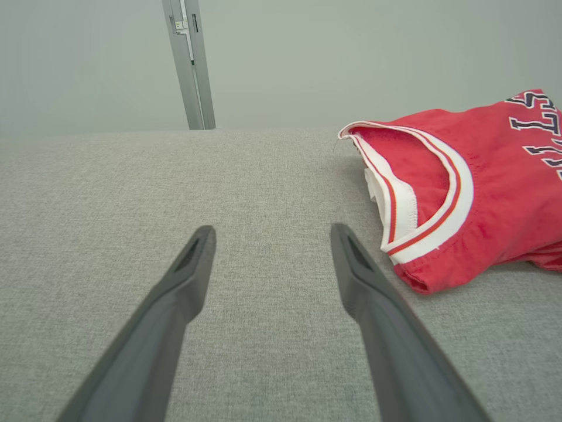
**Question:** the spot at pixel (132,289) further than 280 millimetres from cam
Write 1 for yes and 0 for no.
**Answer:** 0

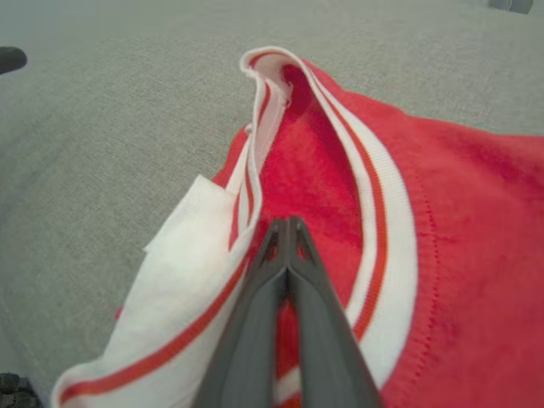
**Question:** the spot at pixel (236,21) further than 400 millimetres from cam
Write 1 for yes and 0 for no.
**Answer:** 0

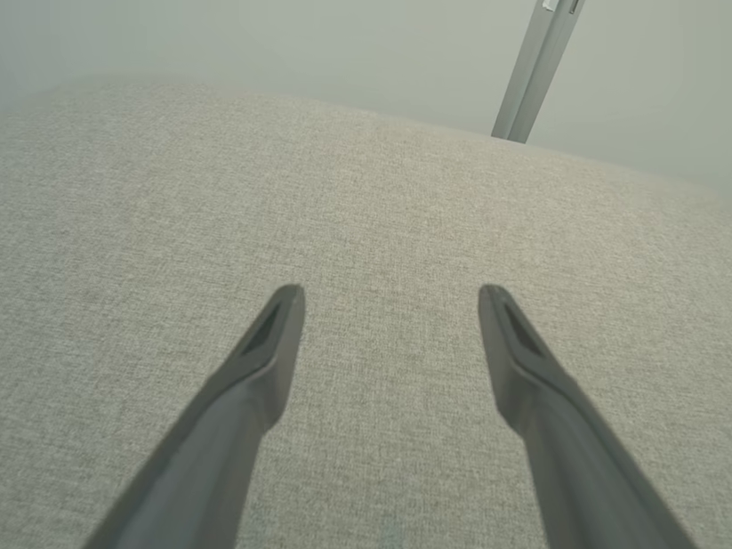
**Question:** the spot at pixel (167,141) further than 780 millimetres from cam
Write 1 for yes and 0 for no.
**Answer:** 0

